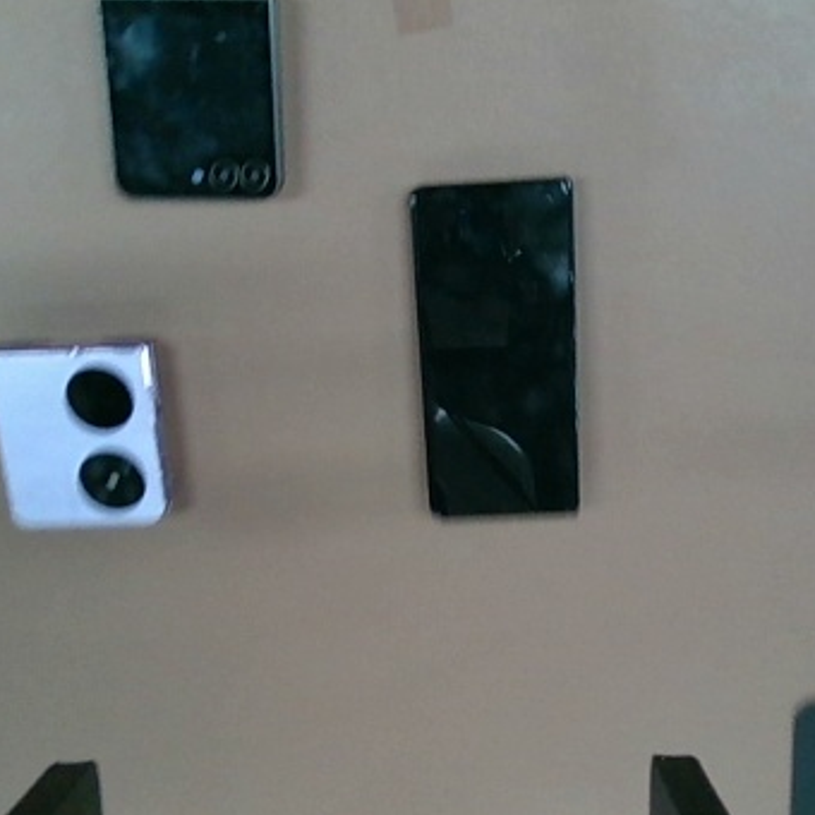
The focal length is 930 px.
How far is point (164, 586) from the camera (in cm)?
46.8
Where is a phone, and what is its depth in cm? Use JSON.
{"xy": [492, 245], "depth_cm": 41.3}
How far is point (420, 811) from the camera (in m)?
0.51
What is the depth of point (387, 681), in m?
0.48
